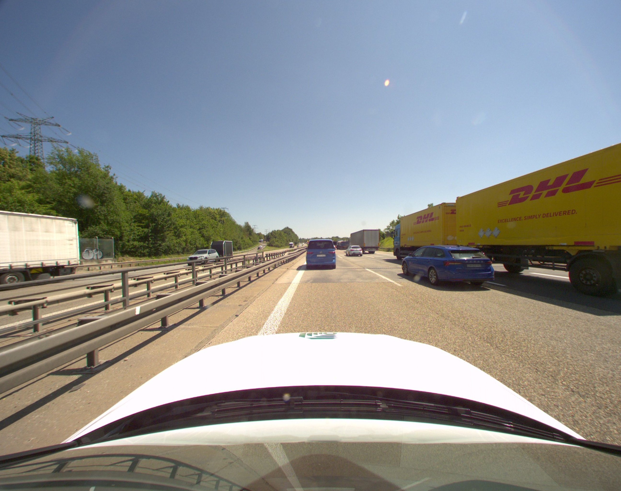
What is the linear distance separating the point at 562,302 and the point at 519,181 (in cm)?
511

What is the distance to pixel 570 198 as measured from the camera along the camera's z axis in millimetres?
7046

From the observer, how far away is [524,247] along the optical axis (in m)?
9.26

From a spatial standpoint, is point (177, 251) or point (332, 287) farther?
point (177, 251)

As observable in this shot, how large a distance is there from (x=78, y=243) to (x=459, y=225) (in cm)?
2324

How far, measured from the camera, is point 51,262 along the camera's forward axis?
1342 centimetres

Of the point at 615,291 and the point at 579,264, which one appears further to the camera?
the point at 579,264

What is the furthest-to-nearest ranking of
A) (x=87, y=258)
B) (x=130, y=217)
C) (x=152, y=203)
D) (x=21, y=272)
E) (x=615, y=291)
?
1. (x=152, y=203)
2. (x=130, y=217)
3. (x=87, y=258)
4. (x=21, y=272)
5. (x=615, y=291)

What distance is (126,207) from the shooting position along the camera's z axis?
120 feet

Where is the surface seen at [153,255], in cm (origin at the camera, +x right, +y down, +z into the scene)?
(-2737, 192, 3952)

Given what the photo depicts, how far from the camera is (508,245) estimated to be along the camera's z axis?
1051 cm

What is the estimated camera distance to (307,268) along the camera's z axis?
47.3ft

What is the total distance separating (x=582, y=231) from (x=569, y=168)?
6.29 feet

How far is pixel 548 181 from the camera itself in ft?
25.3

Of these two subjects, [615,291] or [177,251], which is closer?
[615,291]

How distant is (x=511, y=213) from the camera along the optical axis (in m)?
9.22

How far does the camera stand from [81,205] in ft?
85.4

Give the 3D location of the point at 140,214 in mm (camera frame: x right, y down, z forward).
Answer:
(-29955, -4958, 40010)

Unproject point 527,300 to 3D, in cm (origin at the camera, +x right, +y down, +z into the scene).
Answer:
(559, 145, 610)

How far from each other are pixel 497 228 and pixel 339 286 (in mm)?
7468

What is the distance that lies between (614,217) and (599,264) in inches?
50.6

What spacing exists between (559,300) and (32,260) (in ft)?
74.1

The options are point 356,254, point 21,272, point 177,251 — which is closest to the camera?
point 21,272
